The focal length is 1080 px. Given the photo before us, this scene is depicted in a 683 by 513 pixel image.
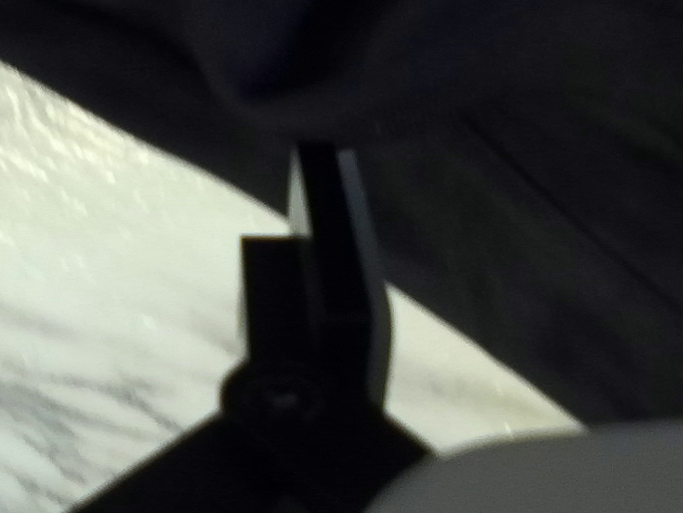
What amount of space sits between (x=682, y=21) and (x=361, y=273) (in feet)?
0.328

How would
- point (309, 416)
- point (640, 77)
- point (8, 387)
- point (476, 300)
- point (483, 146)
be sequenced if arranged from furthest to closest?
point (8, 387) > point (476, 300) > point (483, 146) > point (640, 77) > point (309, 416)

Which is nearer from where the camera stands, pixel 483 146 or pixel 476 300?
pixel 483 146

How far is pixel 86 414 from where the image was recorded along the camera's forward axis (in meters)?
0.319

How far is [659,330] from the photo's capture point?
8.97 inches

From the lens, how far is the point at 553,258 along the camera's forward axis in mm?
229

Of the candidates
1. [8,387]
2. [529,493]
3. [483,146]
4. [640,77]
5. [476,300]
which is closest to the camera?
[529,493]

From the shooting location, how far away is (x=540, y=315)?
239 millimetres

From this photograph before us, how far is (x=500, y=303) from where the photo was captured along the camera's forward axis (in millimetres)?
241

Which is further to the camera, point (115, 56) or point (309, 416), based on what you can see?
point (115, 56)

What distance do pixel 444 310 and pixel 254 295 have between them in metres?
0.130

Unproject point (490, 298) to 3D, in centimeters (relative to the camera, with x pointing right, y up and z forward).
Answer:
(3.2, -0.9, 24.2)

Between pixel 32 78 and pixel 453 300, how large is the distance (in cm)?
11.2

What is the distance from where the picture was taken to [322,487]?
0.309 feet

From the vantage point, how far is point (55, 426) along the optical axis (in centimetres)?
32.7

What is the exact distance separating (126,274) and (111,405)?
0.049m

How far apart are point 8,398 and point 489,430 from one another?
0.150m

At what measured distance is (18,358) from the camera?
0.316 metres

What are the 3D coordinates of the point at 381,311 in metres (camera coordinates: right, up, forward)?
(0.004, -0.006, 0.114)

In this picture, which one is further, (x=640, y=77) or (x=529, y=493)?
(x=640, y=77)

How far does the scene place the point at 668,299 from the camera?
0.224m

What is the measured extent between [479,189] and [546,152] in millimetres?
16

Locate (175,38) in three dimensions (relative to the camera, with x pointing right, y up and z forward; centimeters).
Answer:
(-3.6, 4.7, 23.0)
